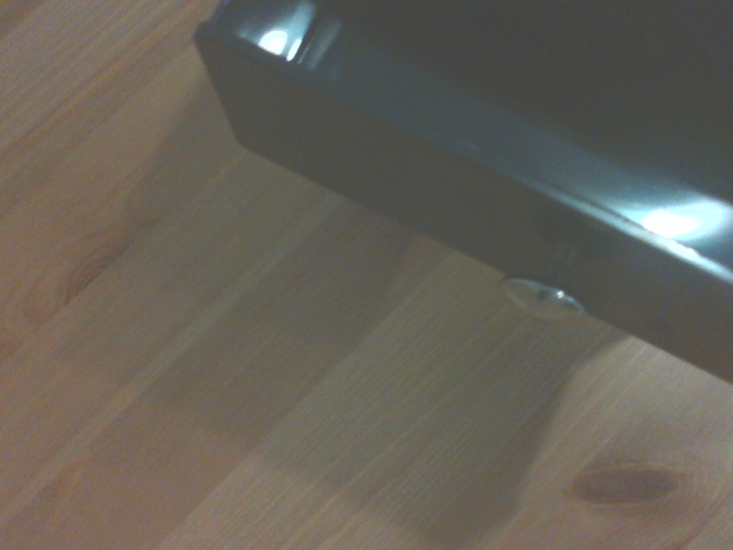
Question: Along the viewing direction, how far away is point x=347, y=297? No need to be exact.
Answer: About 28 centimeters.

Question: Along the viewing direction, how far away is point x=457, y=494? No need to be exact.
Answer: About 27 centimeters.

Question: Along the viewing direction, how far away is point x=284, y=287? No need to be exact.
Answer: About 28 centimeters.

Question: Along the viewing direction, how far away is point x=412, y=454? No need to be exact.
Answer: About 27 centimeters.

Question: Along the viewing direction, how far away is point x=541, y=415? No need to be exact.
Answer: About 27 centimeters.

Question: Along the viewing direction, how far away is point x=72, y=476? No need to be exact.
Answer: About 27 centimeters.

